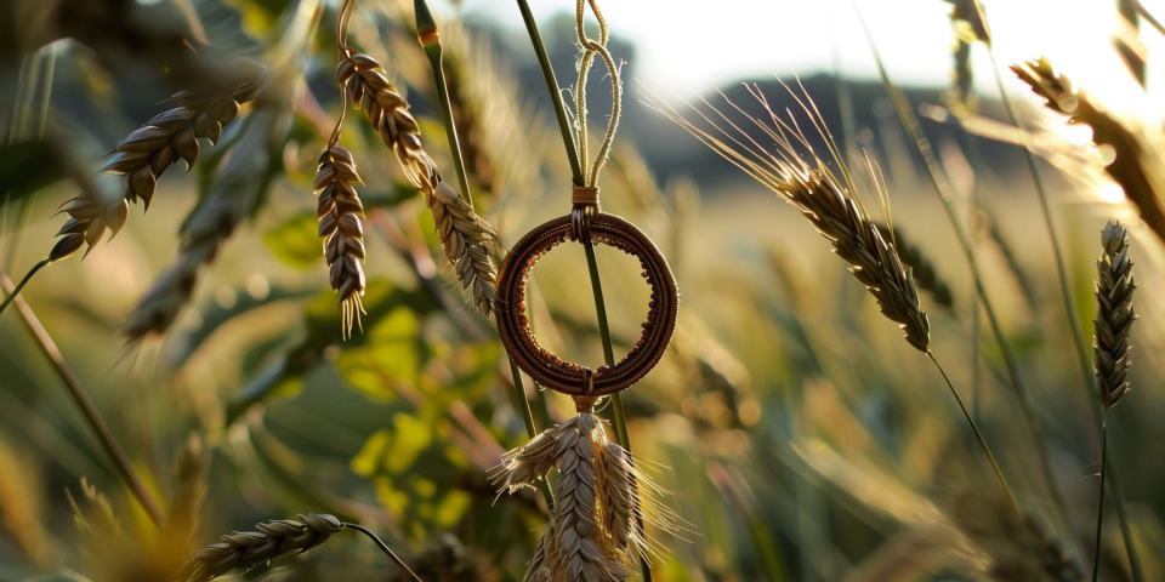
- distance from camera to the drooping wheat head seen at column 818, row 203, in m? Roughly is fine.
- about 0.26 meters
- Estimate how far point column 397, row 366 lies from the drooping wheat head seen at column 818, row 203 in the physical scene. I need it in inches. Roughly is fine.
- about 11 inches
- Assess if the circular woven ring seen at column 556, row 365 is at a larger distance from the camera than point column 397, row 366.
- no
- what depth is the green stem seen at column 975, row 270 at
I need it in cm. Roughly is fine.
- about 31 centimeters
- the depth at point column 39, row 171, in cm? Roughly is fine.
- about 25 centimeters
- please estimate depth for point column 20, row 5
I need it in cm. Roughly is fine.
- about 21 centimeters
